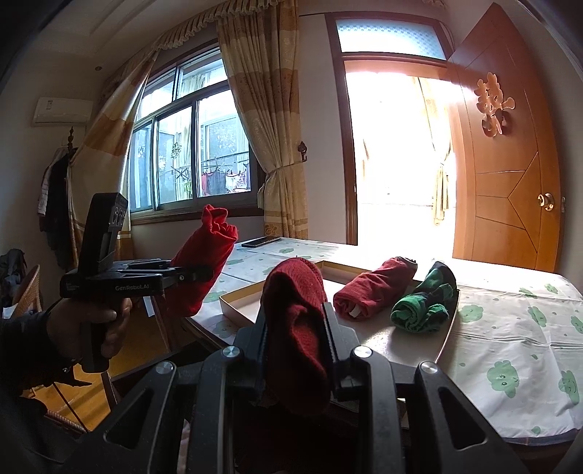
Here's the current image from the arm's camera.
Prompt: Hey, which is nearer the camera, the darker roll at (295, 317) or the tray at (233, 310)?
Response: Should be the darker roll.

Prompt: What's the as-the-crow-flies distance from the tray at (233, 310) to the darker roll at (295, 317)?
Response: The distance is about 22.6 centimeters.

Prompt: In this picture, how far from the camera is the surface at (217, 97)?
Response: About 137.8 centimeters from the camera.

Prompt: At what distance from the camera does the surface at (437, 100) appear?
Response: Close to 199.8 centimeters.

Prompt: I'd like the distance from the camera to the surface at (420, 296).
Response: Close to 25.0 centimeters.

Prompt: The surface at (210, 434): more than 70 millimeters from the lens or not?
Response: nope

